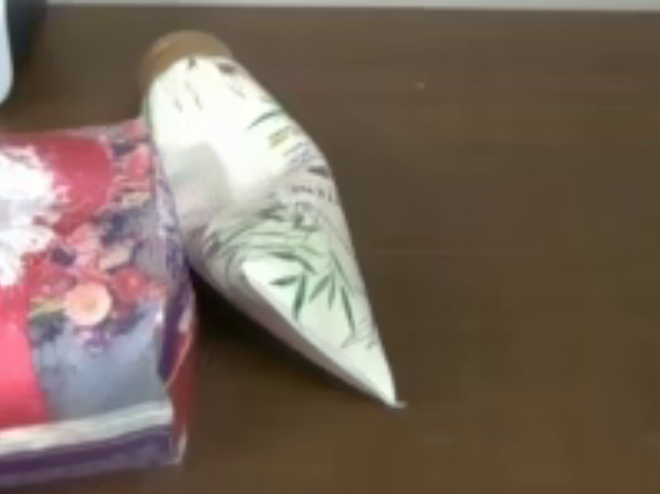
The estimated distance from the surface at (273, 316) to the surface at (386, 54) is 0.26 meters.
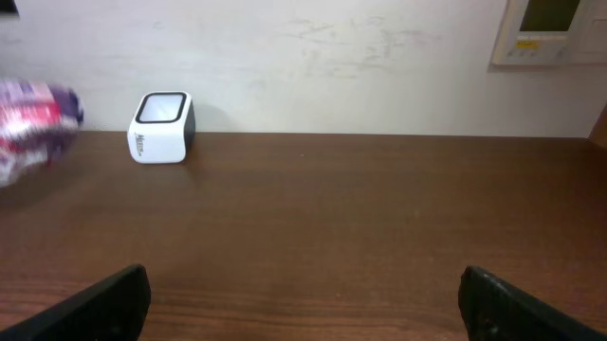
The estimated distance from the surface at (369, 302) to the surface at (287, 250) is 0.10 meters.
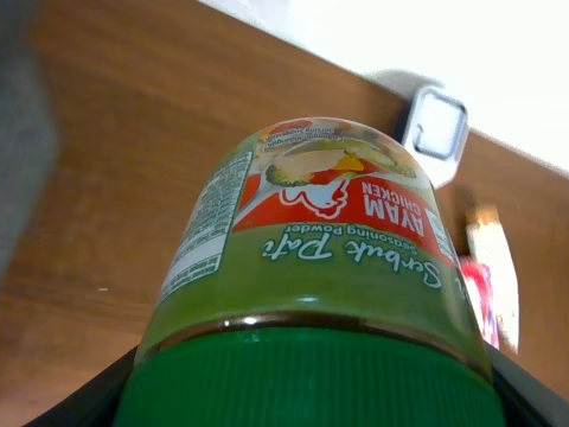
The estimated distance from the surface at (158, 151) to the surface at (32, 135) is 0.13 meters.
